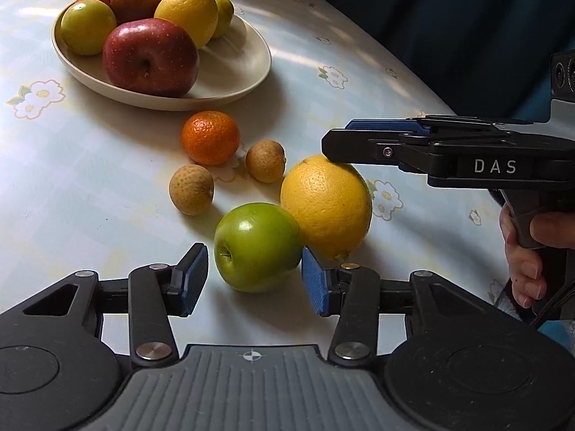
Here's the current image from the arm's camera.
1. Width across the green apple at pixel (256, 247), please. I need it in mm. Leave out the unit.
41
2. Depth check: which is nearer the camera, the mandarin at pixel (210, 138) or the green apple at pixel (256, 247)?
green apple
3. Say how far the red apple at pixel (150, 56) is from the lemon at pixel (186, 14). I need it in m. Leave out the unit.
0.073
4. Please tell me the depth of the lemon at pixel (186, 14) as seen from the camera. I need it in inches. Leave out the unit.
9.7
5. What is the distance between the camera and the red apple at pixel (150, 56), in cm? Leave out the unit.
19.8
